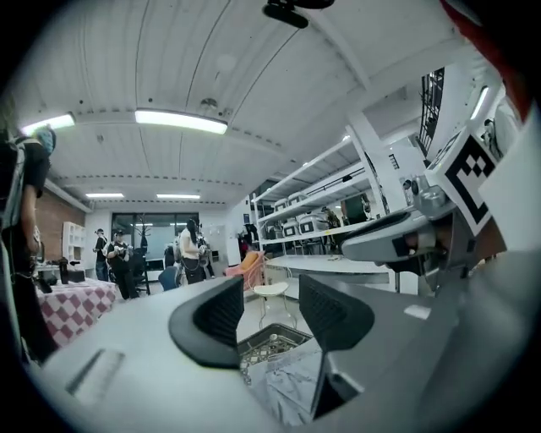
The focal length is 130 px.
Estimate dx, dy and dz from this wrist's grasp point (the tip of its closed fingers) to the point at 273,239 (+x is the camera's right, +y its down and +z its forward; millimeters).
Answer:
(62, 388, 1997)

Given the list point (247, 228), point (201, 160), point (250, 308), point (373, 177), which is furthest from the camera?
point (247, 228)

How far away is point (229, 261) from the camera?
184.44 inches

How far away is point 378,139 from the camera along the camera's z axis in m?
1.164

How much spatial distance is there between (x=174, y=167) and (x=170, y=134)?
980mm

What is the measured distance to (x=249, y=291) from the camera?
250.3 centimetres

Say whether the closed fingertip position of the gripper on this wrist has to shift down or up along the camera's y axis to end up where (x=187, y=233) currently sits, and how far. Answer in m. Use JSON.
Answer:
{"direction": "down", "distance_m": 0.297}

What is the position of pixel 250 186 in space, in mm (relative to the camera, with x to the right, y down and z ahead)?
(-591, -862, 3953)

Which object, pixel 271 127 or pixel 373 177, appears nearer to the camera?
pixel 373 177

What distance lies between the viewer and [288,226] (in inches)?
81.42

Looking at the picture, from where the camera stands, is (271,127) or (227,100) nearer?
(227,100)

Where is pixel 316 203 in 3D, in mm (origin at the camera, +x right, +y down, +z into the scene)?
(662, -143, 1712)

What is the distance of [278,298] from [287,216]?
150.6 cm

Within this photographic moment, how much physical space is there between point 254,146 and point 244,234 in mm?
4011

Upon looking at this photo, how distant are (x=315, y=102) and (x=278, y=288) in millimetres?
2736

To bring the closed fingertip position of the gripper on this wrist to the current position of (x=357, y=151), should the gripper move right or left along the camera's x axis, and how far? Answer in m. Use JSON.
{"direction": "right", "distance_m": 0.855}

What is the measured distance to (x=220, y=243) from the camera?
15.666 feet

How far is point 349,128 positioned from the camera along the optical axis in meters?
1.048

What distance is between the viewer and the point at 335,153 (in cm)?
131.6

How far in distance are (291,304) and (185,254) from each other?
1.891 m

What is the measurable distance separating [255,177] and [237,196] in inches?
58.31

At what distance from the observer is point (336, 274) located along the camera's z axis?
1925 millimetres

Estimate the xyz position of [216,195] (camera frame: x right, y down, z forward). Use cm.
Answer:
(-192.1, -65.4, 443.8)

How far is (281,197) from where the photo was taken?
2582 millimetres

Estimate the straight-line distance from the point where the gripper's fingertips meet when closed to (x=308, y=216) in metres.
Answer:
1.746

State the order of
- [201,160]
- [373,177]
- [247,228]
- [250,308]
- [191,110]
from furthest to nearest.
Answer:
1. [247,228]
2. [201,160]
3. [250,308]
4. [191,110]
5. [373,177]

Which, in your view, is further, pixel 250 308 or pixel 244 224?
pixel 244 224
